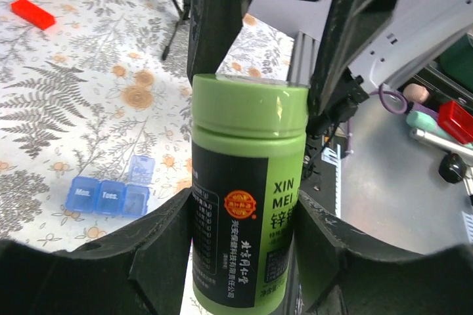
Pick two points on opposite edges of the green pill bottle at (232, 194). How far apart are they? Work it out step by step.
Actual size: about 4.7 cm
Endpoints: (192, 194), (297, 196)
Size in the image = sqrt((297 - 192)^2 + (196 - 194)^2) = 105 px
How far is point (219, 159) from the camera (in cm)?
11.1
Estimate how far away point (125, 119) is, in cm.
40.9
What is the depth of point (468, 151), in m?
0.703
